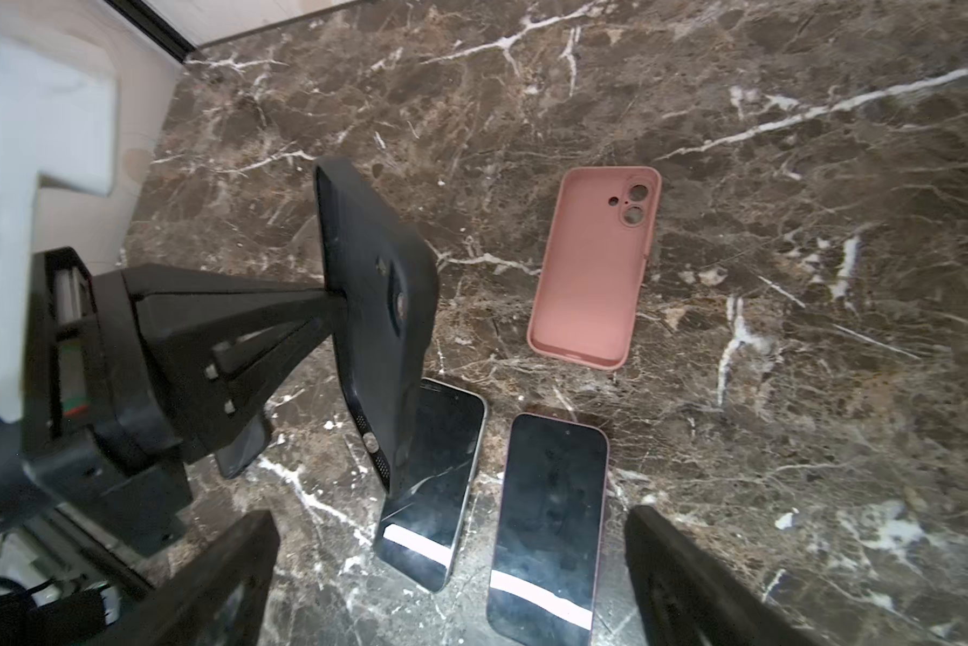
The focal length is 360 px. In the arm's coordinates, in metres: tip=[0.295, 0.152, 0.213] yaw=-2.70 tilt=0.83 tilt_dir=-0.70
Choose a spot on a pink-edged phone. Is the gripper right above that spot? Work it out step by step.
Pink-edged phone: pixel (549, 527)
Going straight down, the gripper lands at: (554, 462)
Gap right in the image ≈ -0.007 m
Gap up in the image ≈ -0.041 m
Image right, in the arm's axes = (cos(yaw), sin(yaw)) = (cos(-2.70), sin(-2.70)) = (-0.904, -0.427)
Image up, in the arm's axes = (-sin(yaw), cos(yaw)) = (0.427, -0.904)
Move = gap right × image right + gap up × image up = -0.007 × (-0.904, -0.427) + (-0.041) × (0.427, -0.904) = (-0.011, 0.040) m
Target = tip + move = (0.295, 0.152) + (-0.011, 0.040) = (0.284, 0.192) m
Length of the move = √((-0.011)² + 0.040²) = 0.041 m
Lined up (within 0.02 m)? 0.041 ≥ 0.02, so no
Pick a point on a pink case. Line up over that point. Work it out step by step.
Pink case: pixel (591, 269)
Going straight down, the gripper lands at: (554, 462)
Gap right in the image ≈ 0.039 m
Gap up in the image ≈ 0.135 m
Image right, in the arm's axes = (cos(yaw), sin(yaw)) = (cos(-2.70), sin(-2.70)) = (-0.904, -0.427)
Image up, in the arm's axes = (-sin(yaw), cos(yaw)) = (0.427, -0.904)
Move = gap right × image right + gap up × image up = 0.039 × (-0.904, -0.427) + 0.135 × (0.427, -0.904) = (0.022, -0.139) m
Target = tip + move = (0.295, 0.152) + (0.022, -0.139) = (0.317, 0.013) m
Length of the move = √(0.022² + (-0.139)²) = 0.141 m
Lined up already (within 0.02 m)? 0.141 ≥ 0.02, so no
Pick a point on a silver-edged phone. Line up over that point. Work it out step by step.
Silver-edged phone: pixel (437, 448)
Going straight down, the gripper lands at: (554, 462)
Gap right in the image ≈ -0.094 m
Gap up in the image ≈ 0.008 m
Image right, in the arm's axes = (cos(yaw), sin(yaw)) = (cos(-2.70), sin(-2.70)) = (-0.904, -0.427)
Image up, in the arm's axes = (-sin(yaw), cos(yaw)) = (0.427, -0.904)
Move = gap right × image right + gap up × image up = -0.094 × (-0.904, -0.427) + 0.008 × (0.427, -0.904) = (0.088, 0.033) m
Target = tip + move = (0.295, 0.152) + (0.088, 0.033) = (0.383, 0.185) m
Length of the move = √(0.088² + 0.033²) = 0.094 m
Lined up already (within 0.02 m)? 0.094 ≥ 0.02, so no
